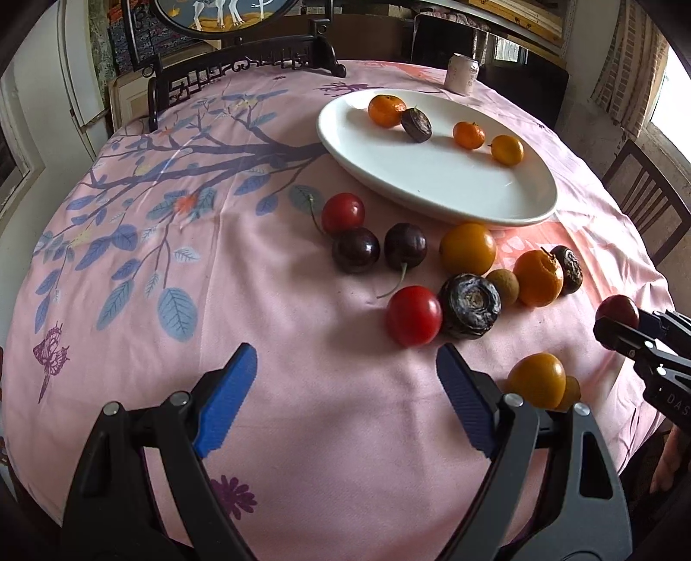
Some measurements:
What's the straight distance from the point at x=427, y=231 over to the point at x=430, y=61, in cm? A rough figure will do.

118 centimetres

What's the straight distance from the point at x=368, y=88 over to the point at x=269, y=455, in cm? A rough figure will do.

49 centimetres

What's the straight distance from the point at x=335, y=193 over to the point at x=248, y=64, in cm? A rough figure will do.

42 centimetres

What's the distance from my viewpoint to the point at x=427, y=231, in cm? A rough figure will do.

19 centimetres

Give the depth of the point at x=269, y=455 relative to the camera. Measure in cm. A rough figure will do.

10 centimetres

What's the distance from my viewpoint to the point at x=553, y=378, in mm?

98 millimetres

